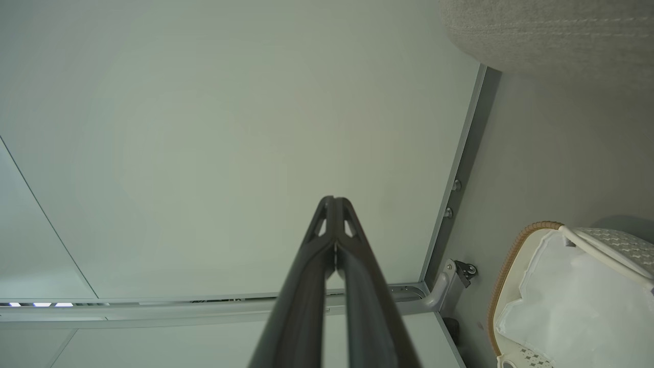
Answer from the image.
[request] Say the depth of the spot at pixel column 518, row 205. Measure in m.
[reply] 0.569
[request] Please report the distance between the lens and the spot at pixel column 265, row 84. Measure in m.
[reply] 0.560
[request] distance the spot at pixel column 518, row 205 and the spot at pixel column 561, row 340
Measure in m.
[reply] 0.277
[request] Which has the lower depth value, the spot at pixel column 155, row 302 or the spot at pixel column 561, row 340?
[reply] spot at pixel column 561, row 340
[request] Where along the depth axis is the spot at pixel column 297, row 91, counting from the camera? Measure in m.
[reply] 0.575
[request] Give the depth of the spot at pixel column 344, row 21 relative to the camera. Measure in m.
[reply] 0.517
